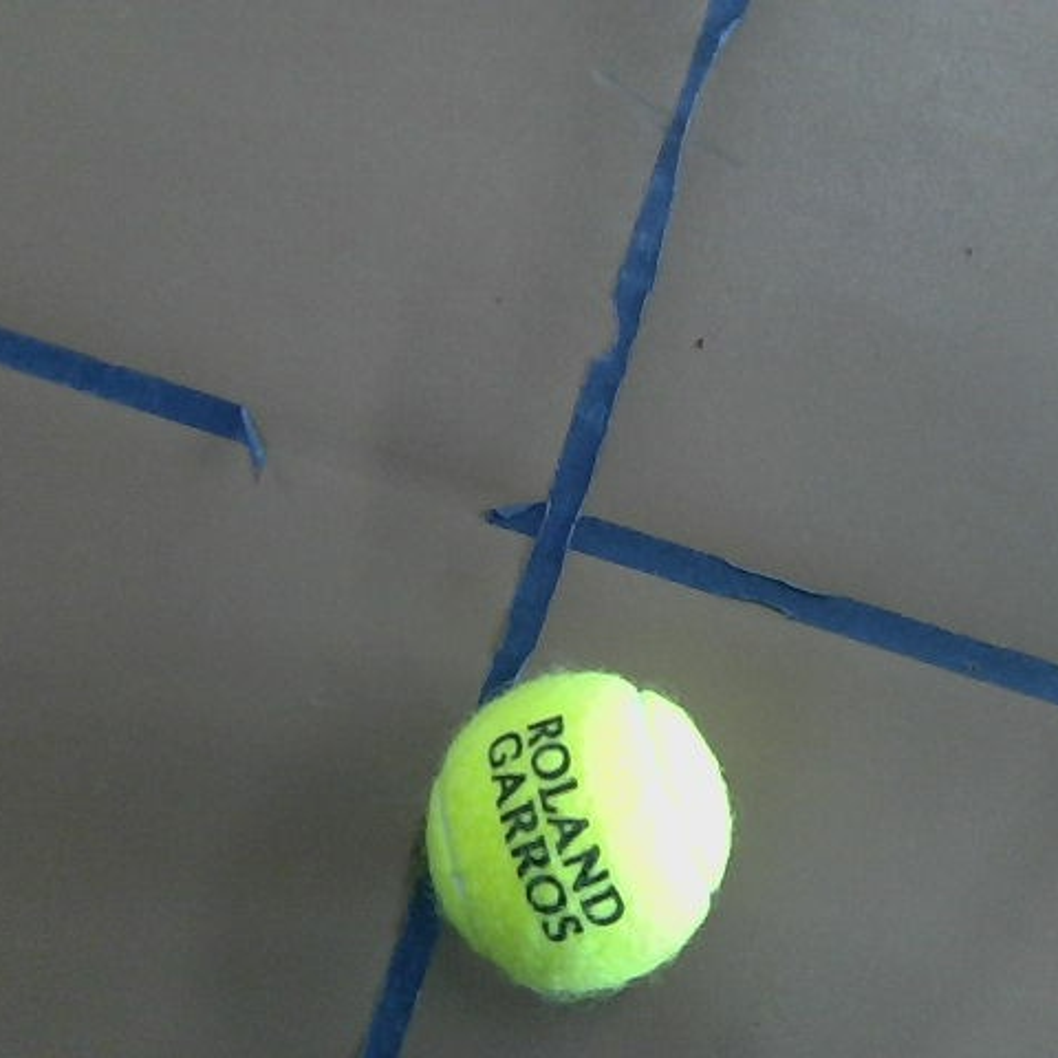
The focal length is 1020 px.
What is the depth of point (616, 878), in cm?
20.4
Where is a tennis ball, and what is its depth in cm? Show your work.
Pixel: (578, 803)
Endpoints: (512, 978), (640, 690)
Apparent span = √((640 − 512)² + (978 − 690)²) = 315 px
Actual span ≈ 6.5 cm
Distance = focal length × actual span / apparent span = 1020 × 6.5 / 315 = 21.0 cm
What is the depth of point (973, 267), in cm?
26.9
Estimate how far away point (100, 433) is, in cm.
27.8
